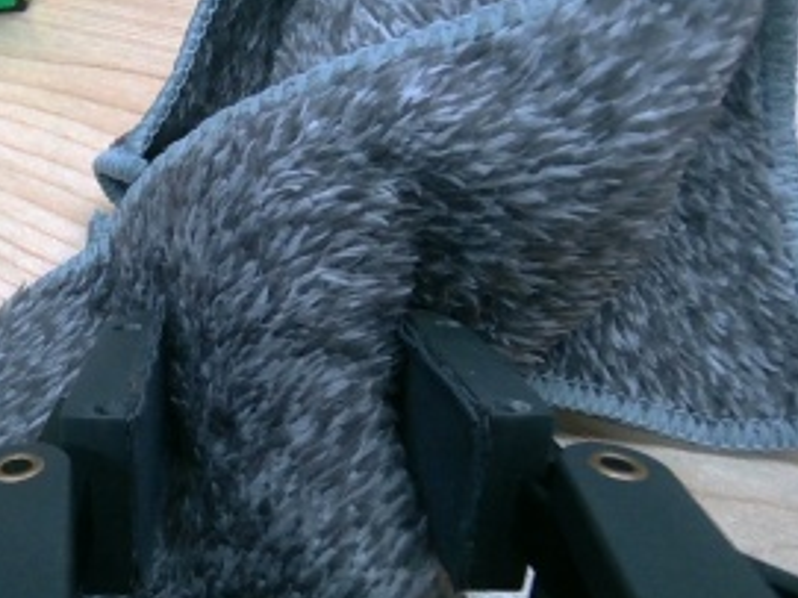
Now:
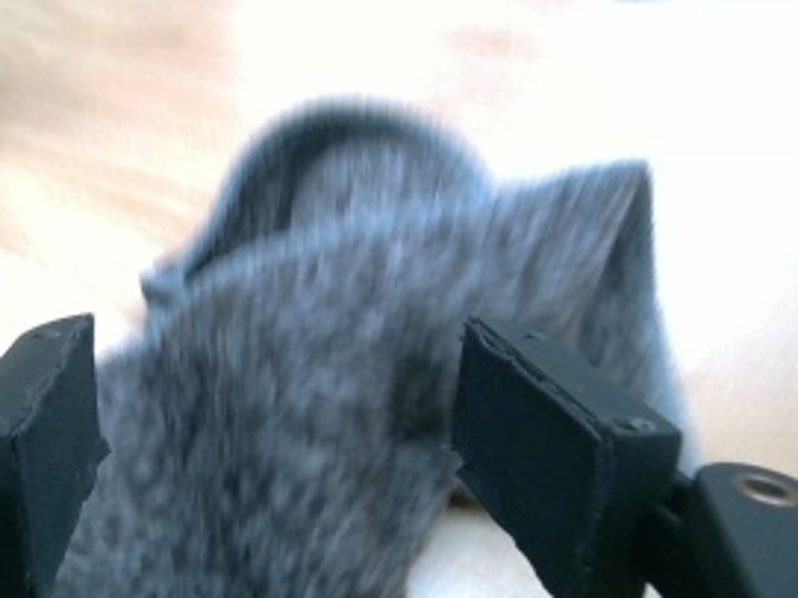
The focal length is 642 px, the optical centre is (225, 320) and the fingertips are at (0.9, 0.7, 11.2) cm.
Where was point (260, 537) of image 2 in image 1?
[281, 491]
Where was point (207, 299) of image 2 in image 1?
[160, 183]
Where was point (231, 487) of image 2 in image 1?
[224, 430]
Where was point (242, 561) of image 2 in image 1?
[260, 524]
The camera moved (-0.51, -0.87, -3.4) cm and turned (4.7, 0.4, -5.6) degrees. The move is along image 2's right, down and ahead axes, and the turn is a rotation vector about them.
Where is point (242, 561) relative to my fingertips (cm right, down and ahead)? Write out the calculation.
Match in image 1: (260, 524)
Lens distortion: small
With the camera's turn undone = (260, 524) rotated by (-4.7, -0.4, 5.6) degrees = (233, 586)
Shift in y = 586 - 561 = 25 px
Pixels from centre = 586 - 320 = 266 px
Depth = (focal length · move down - pixels from centre · move ahead) / shift = (642 · (-0.87) - 266 · (-3.4)) / 25 = (-558.54 - (-904.4)) / 25 = 345.86 / 25 = 13.8 cm
Right of the camera = (x - centre x) · depth / focal length = (242 - 225) · 13.8 / 642 = 0.4 cm
Down from the camera = (y - centre y) · depth / focal length = (561 - 320) · 13.8 / 642 = 5.2 cm
Offset = (right, down, depth) - fingertips = (0.4, 5.2, 13.8) - (0.9, 0.7, 11.2) = (-0.5, 4.5, 2.6) cm
Would closing now pinch that exact spot? no
